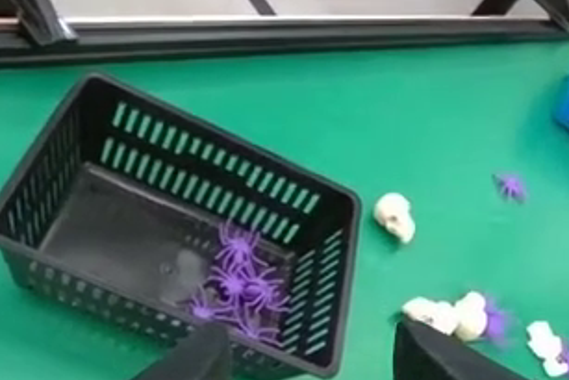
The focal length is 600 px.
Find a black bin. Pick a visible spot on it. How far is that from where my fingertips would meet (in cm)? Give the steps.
Where the fingertips would meet: at (313, 351), depth ≈ 11.0 cm
Black bin: at (180, 230), depth ≈ 33.5 cm
Ahead = object depth - fingertip depth = 33.5 - 11.0 = 22.5 cm
Right of the fingertips ≈ -5.3 cm
Down from the fingertips ≈ -2.8 cm
Distance = √(ahead² + right² + down²) = √(22.5² + (-5.3)² + (-2.8)²) = 23.3 cm
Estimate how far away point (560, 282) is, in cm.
45.0
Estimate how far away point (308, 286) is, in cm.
31.6
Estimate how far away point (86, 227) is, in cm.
31.4
